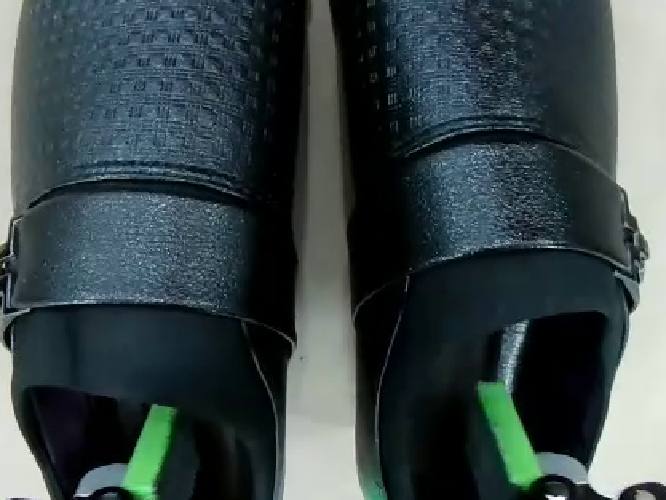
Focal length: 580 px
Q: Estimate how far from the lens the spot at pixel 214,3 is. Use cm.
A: ~11.9 cm
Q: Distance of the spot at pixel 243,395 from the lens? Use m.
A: ~0.110 m
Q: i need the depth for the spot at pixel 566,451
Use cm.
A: ~12.7 cm
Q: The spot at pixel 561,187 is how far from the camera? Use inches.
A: ~4.4 in
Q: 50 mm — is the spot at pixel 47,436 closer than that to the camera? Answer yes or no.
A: No
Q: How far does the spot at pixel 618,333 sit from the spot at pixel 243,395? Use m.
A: ~0.083 m
